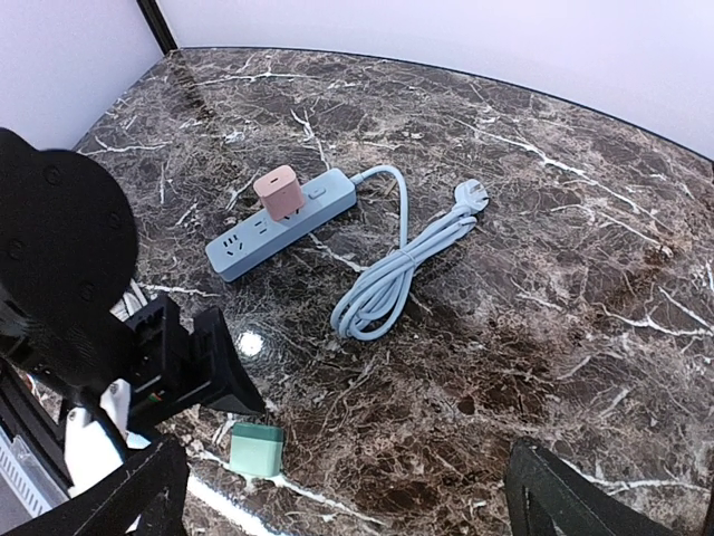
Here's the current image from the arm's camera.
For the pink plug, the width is 4.0 cm.
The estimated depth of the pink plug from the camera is 36.4 cm.
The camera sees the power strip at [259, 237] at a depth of 39.0 cm.
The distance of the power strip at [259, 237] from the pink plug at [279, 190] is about 5.7 cm.
